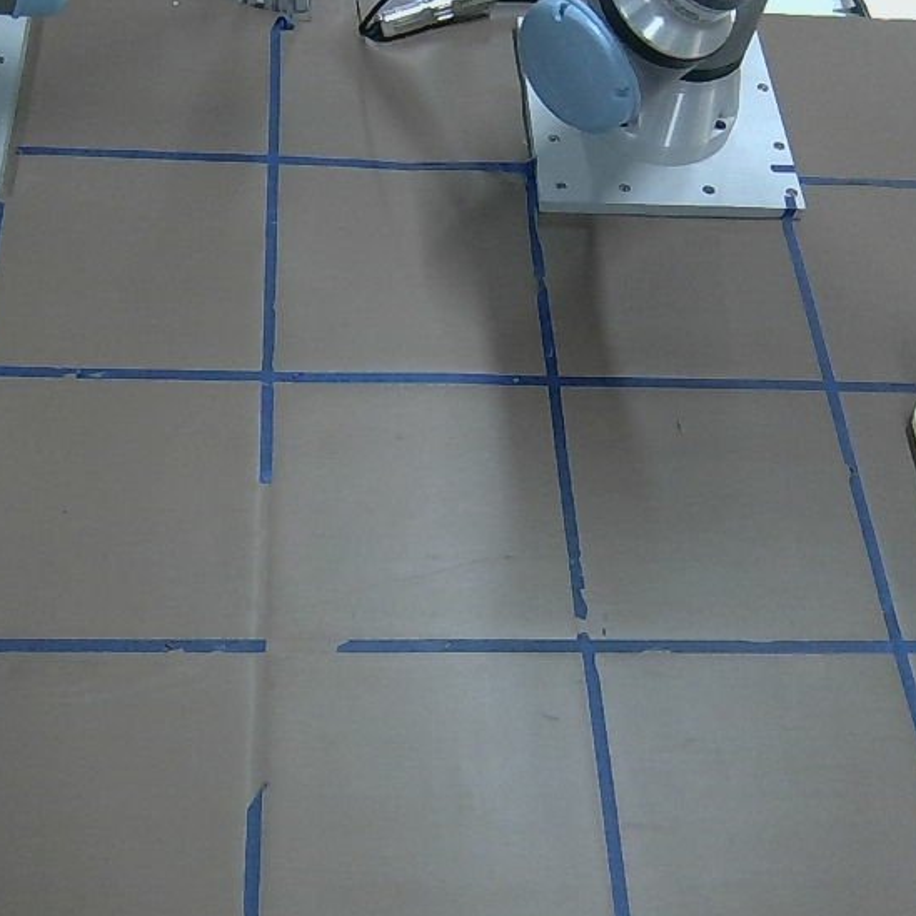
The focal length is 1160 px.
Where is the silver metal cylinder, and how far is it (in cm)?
(406, 17), 116.8 cm
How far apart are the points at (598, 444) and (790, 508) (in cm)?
16.0
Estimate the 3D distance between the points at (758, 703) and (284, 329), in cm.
48.1
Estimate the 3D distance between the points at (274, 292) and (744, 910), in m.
0.61
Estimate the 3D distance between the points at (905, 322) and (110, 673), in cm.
74.7
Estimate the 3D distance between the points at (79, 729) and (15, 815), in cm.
6.9
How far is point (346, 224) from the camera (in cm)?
105.7
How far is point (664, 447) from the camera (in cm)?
95.2
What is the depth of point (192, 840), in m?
0.78
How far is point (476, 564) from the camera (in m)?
0.89
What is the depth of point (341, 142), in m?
1.10
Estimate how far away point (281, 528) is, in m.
0.90
